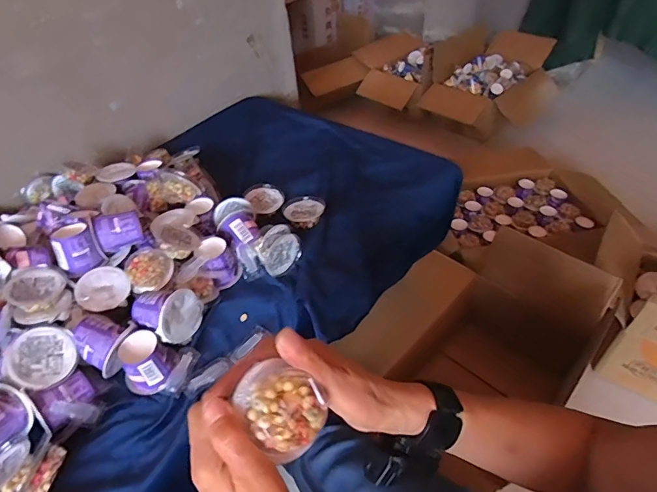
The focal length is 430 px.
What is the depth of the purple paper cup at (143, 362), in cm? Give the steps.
Edges: (146, 329), (146, 395)
Physical span ≈ 8.5 cm
Span in pixels = 395 − 329 = 66 px
Distance from the camera = focal length × physical span / span in pixels = 430 × 8.5 / 66 = 55.4 cm
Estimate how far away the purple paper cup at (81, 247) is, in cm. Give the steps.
Edges: (62, 227), (85, 273)
Physical span ≈ 7.4 cm
Span in pixels = √((85 − 62)² + (273 − 227)²) = 51 px
Distance from the camera = focal length × physical span / span in pixels = 430 × 7.4 / 51 = 62.4 cm
